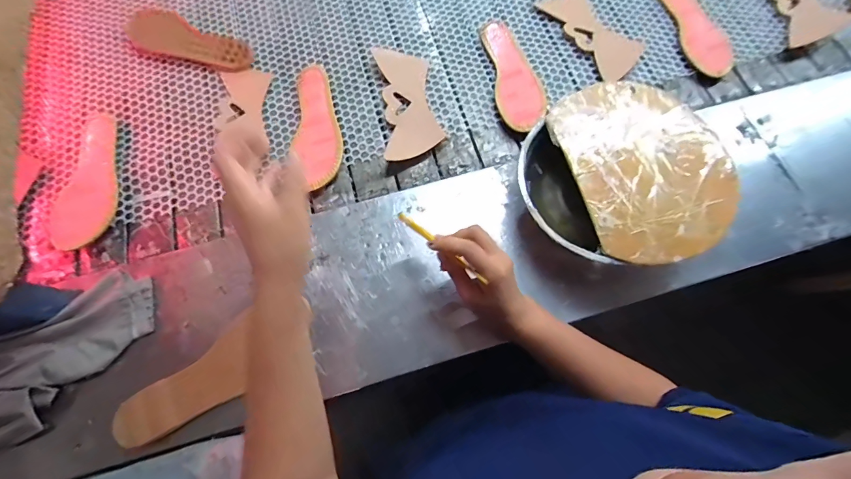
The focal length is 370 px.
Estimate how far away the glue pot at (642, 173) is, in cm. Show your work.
Edge pixels: (517, 179), (739, 179)
Physical size: about 28.5 cm
Size in pixels = 739 - 517 = 222 px
Depth = focal length * physical size / size in pixels = 370 * 28.5 / 222 = 47.5 cm
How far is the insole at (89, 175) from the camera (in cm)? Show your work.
Edge pixels: (114, 117), (58, 250)
Physical size: about 21.8 cm
Size in pixels = sqrt((114 - 58)^2 + (250 - 117)^2) = 144 px
Depth = focal length * physical size / size in pixels = 370 * 21.8 / 144 = 56.0 cm
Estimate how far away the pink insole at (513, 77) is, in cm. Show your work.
Edge pixels: (491, 22), (531, 129)
Physical size: about 19.0 cm
Size in pixels = sqrt((531 - 491)^2 + (129 - 22)^2) = 114 px
Depth = focal length * physical size / size in pixels = 370 * 19.0 / 114 = 61.7 cm
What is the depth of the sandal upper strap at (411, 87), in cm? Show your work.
Edge pixels: (390, 49), (403, 161)
Physical size: about 18.2 cm
Size in pixels = sqrt((403 - 390)^2 + (161 - 49)^2) = 113 px
Depth = focal length * physical size / size in pixels = 370 * 18.2 / 113 = 59.6 cm
